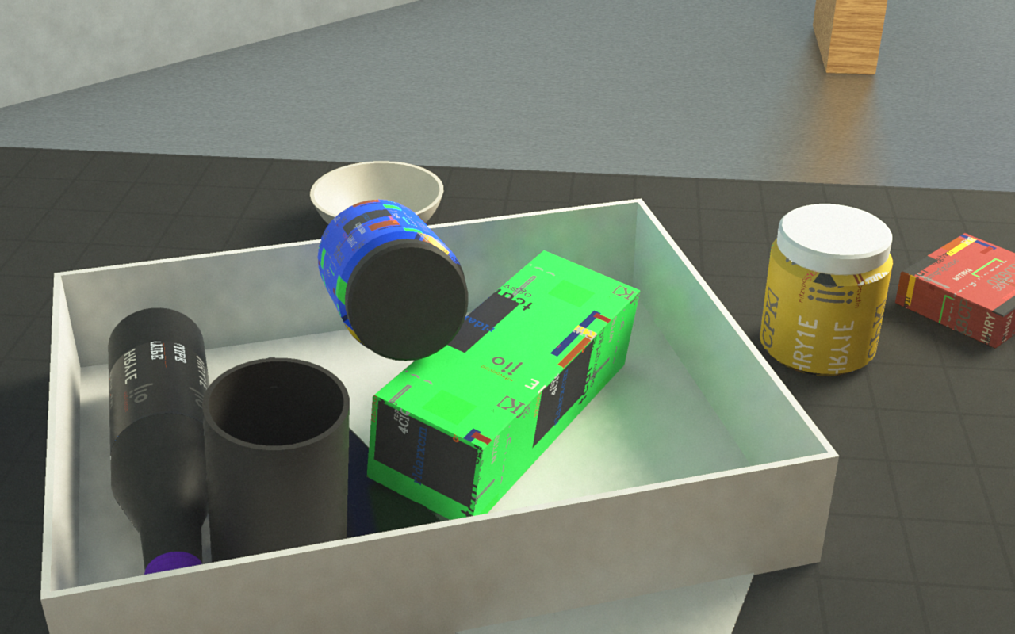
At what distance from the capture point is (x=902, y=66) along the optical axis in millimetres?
3454

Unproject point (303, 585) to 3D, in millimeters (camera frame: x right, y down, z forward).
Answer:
(-99, 130, 630)

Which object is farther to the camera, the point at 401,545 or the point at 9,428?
the point at 9,428

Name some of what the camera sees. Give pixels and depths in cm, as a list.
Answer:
- bottle (159, 433): 71.5 cm
- jar (826, 289): 82.9 cm

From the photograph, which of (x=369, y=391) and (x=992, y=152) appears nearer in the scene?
(x=369, y=391)

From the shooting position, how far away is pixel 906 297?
93.8cm

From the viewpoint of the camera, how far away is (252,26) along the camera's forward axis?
3.563 metres

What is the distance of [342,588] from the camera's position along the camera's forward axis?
63.8 centimetres

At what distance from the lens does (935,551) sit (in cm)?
72.8

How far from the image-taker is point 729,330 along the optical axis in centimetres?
79.1

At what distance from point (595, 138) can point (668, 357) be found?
223.5cm

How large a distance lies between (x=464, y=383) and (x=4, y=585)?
0.895ft

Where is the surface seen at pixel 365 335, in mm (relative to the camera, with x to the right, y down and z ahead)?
(-80, 10, 730)

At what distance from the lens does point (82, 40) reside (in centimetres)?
327.2

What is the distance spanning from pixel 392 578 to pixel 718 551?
0.177 meters

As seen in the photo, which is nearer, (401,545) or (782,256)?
(401,545)

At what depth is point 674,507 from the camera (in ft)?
2.195

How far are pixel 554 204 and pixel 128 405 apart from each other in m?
0.443
